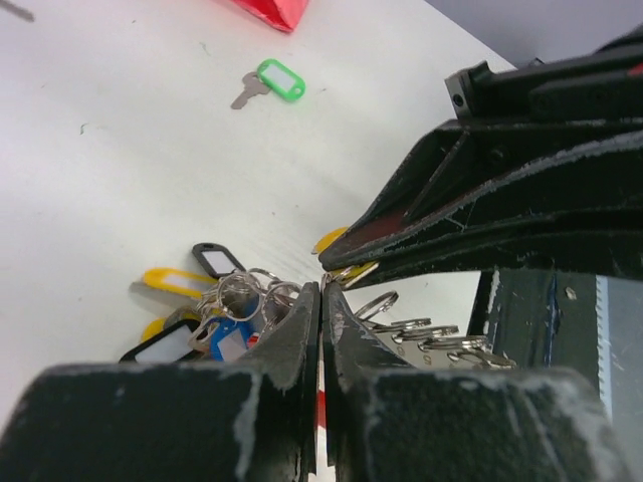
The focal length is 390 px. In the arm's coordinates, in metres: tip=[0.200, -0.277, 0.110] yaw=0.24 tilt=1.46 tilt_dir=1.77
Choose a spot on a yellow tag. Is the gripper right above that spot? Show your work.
Yellow tag: pixel (171, 280)
Spot straight below the gripper: (263, 361)
Gap right in the picture ≈ -0.059 m
Gap up in the picture ≈ 0.038 m
Picture right, in the arm's axes = (cos(yaw), sin(yaw)) = (cos(0.24), sin(0.24)) = (0.971, 0.238)
Picture up, in the arm's axes = (-sin(yaw), cos(yaw)) = (-0.238, 0.971)
Move = gap right · picture right + gap up · picture up = -0.059 · (0.971, 0.238) + 0.038 · (-0.238, 0.971) = (-0.066, 0.023) m
New position = tip + move = (0.200, -0.277) + (-0.066, 0.023) = (0.134, -0.254) m
Distance to move = √((-0.066)² + 0.023²) = 0.070 m
Lined up (within 0.02 m)? 0.070 ≥ 0.02, so no
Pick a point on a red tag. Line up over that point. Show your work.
Red tag: pixel (282, 14)
Spot straight below the gripper: (263, 361)
Gap right in the picture ≈ -0.015 m, after correcting for the viewing angle (in raw pixels, the point is right of the landing spot)
Gap up in the picture ≈ 0.320 m
Picture right, in the arm's axes = (cos(yaw), sin(yaw)) = (cos(0.24), sin(0.24)) = (0.971, 0.238)
Picture up, in the arm's axes = (-sin(yaw), cos(yaw)) = (-0.238, 0.971)
Move = gap right · picture right + gap up · picture up = -0.015 · (0.971, 0.238) + 0.320 · (-0.238, 0.971) = (-0.091, 0.307) m
New position = tip + move = (0.200, -0.277) + (-0.091, 0.307) = (0.109, 0.030) m
Distance to move = √((-0.091)² + 0.307²) = 0.320 m
Lined up already (within 0.02 m)? 0.320 ≥ 0.02, so no
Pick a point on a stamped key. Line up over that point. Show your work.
Stamped key: pixel (255, 87)
Spot straight below the gripper: (263, 361)
Gap right in the picture ≈ -0.028 m
Gap up in the picture ≈ 0.229 m
Picture right, in the arm's axes = (cos(yaw), sin(yaw)) = (cos(0.24), sin(0.24)) = (0.971, 0.238)
Picture up, in the arm's axes = (-sin(yaw), cos(yaw)) = (-0.238, 0.971)
Move = gap right · picture right + gap up · picture up = -0.028 · (0.971, 0.238) + 0.229 · (-0.238, 0.971) = (-0.082, 0.216) m
New position = tip + move = (0.200, -0.277) + (-0.082, 0.216) = (0.118, -0.061) m
Distance to move = √((-0.082)² + 0.216²) = 0.231 m
Lined up already (within 0.02 m)? 0.231 ≥ 0.02, so no
